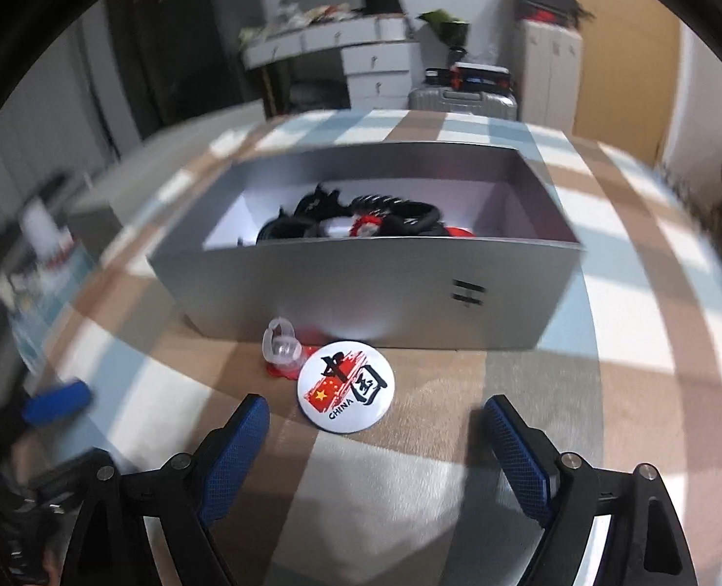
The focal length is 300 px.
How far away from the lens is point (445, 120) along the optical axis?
37.7cm

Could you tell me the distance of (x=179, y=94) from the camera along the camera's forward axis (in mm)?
1502

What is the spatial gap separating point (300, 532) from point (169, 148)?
541 millimetres

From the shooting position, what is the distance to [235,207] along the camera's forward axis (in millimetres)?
184

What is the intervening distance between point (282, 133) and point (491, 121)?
0.322 metres

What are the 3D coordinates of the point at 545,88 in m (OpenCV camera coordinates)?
(0.819, -0.973, 0.952)

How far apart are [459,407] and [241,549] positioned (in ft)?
0.369

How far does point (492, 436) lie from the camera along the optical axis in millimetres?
95

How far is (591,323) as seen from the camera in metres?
0.130

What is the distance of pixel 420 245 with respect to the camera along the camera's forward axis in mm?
91

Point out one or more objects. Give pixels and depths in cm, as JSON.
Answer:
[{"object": "round white badge", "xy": [345, 393], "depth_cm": 12.0}, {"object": "silver open box", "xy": [365, 288], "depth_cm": 10.9}]

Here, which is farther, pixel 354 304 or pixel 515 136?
pixel 515 136

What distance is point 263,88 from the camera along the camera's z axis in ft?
5.103

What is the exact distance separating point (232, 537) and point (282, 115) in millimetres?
2108

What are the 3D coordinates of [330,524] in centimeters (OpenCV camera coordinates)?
(-1.3, 8.7, 8.9)

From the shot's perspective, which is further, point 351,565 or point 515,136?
point 515,136

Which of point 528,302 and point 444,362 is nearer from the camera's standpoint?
point 528,302

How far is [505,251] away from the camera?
87 millimetres
